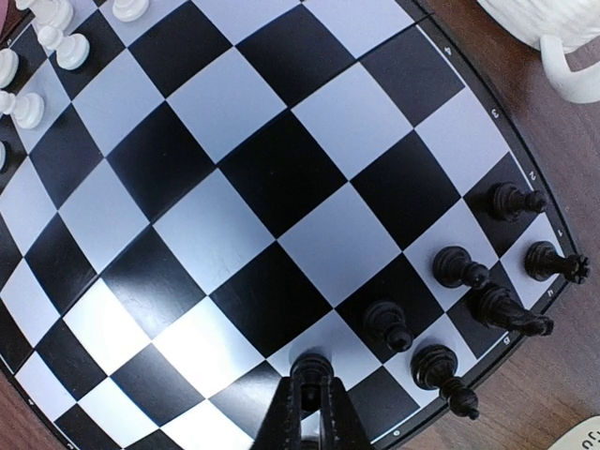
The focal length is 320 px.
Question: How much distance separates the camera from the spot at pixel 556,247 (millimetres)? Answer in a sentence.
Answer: In this image, the depth of the spot at pixel 556,247 is roughly 114 mm.

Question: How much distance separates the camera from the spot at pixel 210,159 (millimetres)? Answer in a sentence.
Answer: In this image, the depth of the spot at pixel 210,159 is roughly 104 mm.

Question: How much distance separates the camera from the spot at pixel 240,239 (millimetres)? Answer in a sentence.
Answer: In this image, the depth of the spot at pixel 240,239 is roughly 106 mm.

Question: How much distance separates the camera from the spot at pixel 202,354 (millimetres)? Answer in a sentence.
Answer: In this image, the depth of the spot at pixel 202,354 is roughly 108 mm.

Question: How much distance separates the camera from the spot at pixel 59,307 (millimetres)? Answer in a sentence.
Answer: In this image, the depth of the spot at pixel 59,307 is roughly 104 mm.

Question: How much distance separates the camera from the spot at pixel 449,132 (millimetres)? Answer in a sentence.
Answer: In this image, the depth of the spot at pixel 449,132 is roughly 108 mm.

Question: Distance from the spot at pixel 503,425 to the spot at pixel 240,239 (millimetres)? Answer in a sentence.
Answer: The segment joining the spot at pixel 240,239 and the spot at pixel 503,425 has a length of 185 mm.

